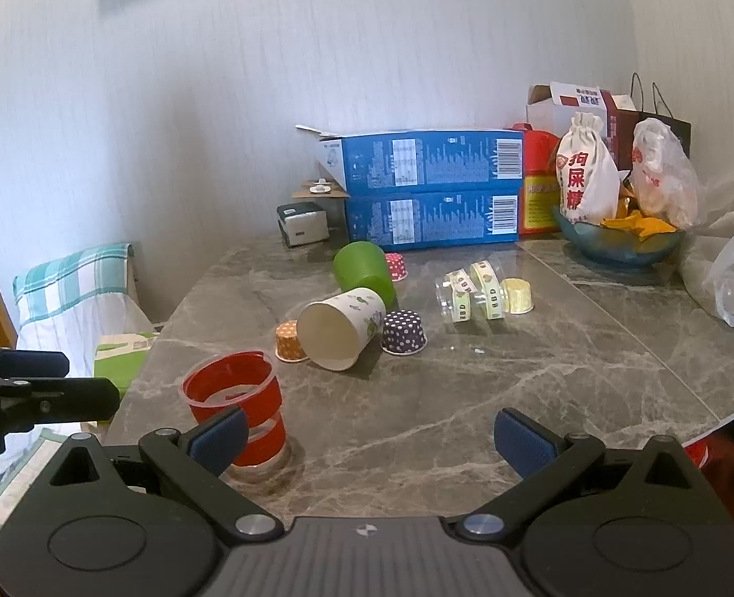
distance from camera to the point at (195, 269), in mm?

926 mm from the camera.

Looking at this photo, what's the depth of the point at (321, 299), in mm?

It's about 538 mm away.

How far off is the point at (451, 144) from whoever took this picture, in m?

The point at (451, 144) sits about 0.601 m away.

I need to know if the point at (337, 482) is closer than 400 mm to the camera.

Yes

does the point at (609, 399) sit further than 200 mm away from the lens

Yes

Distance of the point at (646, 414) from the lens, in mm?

262 mm, roughly.

